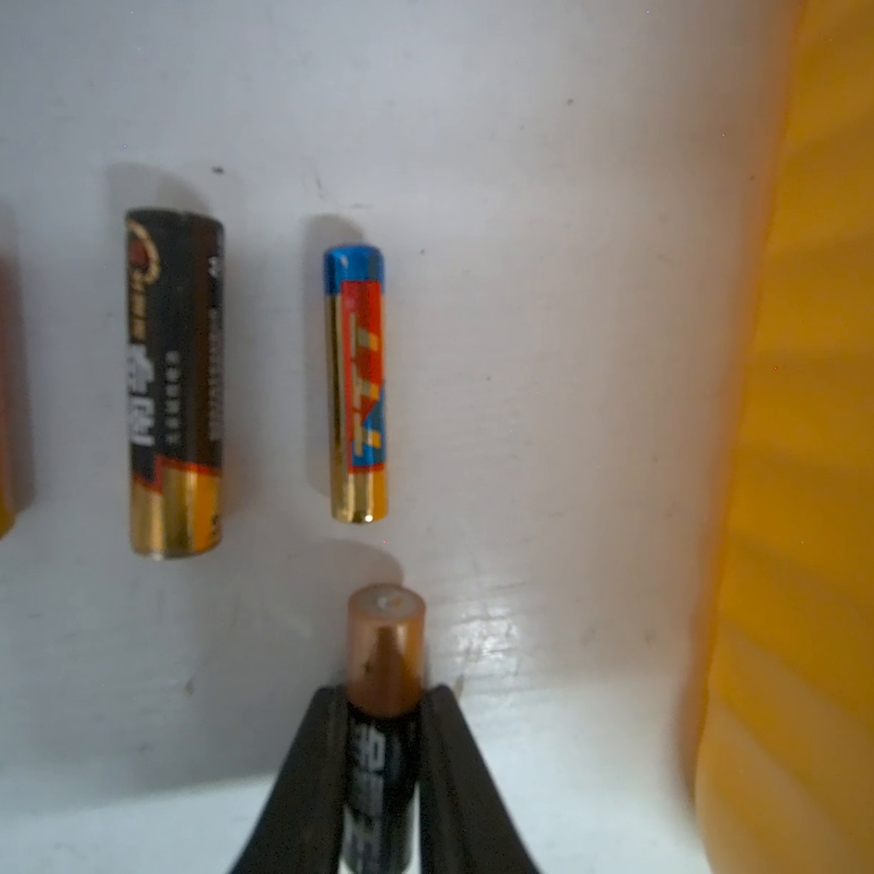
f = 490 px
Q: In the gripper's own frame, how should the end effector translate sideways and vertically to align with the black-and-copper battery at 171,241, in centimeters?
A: Left 3.0 cm; up 7.9 cm.
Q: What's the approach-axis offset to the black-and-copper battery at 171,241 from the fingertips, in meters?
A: 0.009 m.
